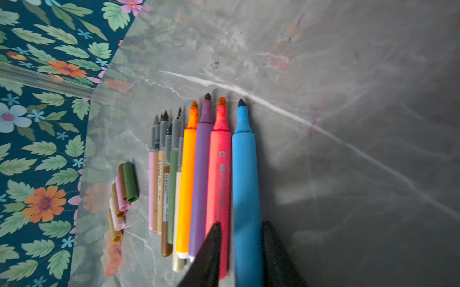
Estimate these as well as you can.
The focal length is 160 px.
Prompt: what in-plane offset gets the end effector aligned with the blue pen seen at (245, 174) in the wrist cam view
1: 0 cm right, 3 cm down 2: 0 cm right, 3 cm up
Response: 2

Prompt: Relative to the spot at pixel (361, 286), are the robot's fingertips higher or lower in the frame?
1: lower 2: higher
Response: 2

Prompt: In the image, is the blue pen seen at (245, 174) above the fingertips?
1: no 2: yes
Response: 2

